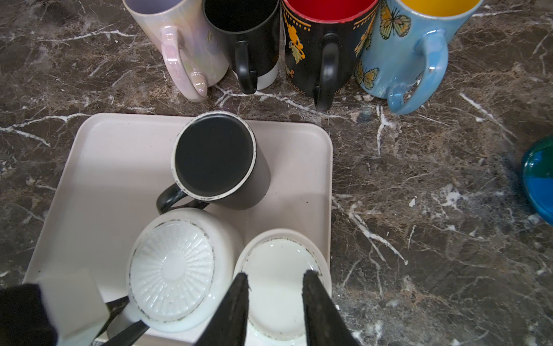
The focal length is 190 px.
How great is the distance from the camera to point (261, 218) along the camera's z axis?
0.817ft

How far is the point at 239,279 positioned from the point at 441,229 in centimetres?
25.9

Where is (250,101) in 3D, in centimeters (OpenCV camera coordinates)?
(-4.0, -10.1, 29.9)

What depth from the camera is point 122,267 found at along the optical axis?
0.25m

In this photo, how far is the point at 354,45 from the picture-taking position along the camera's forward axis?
0.21m

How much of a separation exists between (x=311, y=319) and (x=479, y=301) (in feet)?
0.85

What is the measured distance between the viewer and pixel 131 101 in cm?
31.6

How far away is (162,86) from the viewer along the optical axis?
1.046 ft

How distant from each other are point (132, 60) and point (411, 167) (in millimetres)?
471

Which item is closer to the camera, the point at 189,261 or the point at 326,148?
the point at 189,261

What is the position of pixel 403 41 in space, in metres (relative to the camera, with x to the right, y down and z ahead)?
(0.127, -0.121, 0.192)

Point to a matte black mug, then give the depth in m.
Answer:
[214,156], 0.173 m

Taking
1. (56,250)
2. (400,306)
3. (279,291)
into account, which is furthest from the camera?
(56,250)

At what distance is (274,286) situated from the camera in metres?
0.16

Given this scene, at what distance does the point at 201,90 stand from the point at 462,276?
38.9 cm

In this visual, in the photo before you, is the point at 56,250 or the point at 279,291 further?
the point at 56,250

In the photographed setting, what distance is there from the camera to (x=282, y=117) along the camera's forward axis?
28.6cm

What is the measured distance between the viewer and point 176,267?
0.528ft
